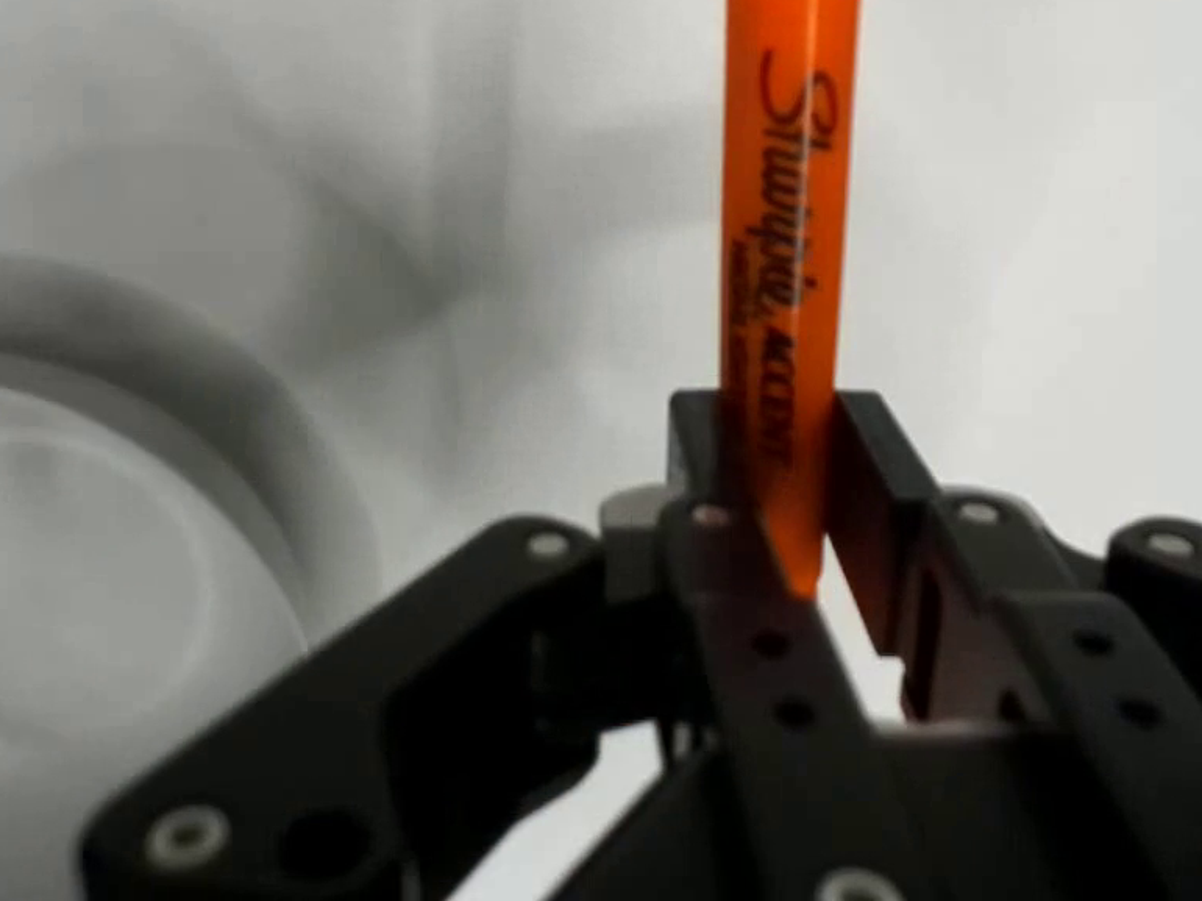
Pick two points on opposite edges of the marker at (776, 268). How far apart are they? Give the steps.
True size ≈ 1.6 cm
Edges: (723, 268), (841, 270)
Size in the image = √((841 - 723)² + (270 - 268)²) = 118 px
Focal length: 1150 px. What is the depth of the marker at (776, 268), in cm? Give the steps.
Depth = focal length × true size / size in the image = 1150 × 1.6 / 118 = 15.6 cm
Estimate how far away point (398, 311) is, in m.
0.298
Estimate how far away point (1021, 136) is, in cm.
29.8
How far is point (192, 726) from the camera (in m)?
0.319
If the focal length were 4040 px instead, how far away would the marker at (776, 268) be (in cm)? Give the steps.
Depth = focal length × true size / size in the image = 4040 × 1.6 / 118 = 54.8 cm
